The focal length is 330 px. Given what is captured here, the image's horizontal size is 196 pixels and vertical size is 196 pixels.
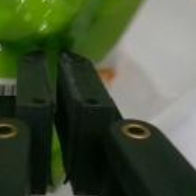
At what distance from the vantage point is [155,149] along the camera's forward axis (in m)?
0.070

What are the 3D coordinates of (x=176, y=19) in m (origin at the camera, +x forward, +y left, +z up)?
(0.235, -0.051, 0.054)

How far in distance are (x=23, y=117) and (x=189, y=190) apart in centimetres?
3.7

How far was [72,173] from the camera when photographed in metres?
0.084

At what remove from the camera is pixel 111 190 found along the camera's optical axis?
0.257 ft

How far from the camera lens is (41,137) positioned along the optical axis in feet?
0.259

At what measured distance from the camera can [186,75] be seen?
0.208 m

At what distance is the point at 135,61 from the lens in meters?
0.210

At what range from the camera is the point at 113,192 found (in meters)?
0.078

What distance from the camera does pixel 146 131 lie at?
0.076 meters

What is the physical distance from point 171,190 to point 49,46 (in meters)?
0.067

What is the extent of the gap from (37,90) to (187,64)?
0.148 meters

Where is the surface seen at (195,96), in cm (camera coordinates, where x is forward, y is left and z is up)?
(19.0, -4.9, 0.1)

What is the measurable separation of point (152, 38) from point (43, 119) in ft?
0.518

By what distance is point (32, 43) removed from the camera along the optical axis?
0.354ft

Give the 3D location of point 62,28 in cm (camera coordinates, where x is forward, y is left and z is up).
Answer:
(10.3, 1.1, 2.2)
